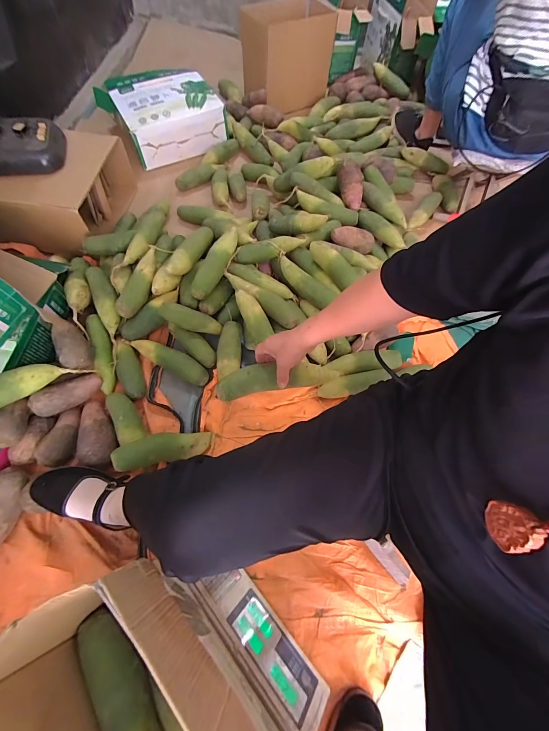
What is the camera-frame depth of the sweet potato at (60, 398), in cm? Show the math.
Edge pixels: (30, 410), (101, 380)
Physical size parallel to the image plane ≈ 17.3 cm
Size in the image = √((101 - 30)² + (410 - 380)²) = 77 px
Focal length ≈ 310 px
Distance from the camera = focal length · physical size / size in the image = 310 · 17.3 / 77 = 69.6 cm
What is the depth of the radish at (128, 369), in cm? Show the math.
Edge pixels: (121, 340), (136, 399)
Physical size parallel to the image plane ≈ 15.3 cm
Size in the image = √((136 - 121)² + (399 - 340)²) = 61 px
Distance from the camera = focal length · physical size / size in the image = 310 · 15.3 / 61 = 77.8 cm
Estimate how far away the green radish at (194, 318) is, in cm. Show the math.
Edge pixels: (158, 307), (221, 330)
Physical size parallel to the image plane ≈ 17.1 cm
Size in the image = √((221 - 158)² + (330 - 307)²) = 67 px
Distance from the camera = focal length · physical size / size in the image = 310 · 17.1 / 67 = 79.1 cm
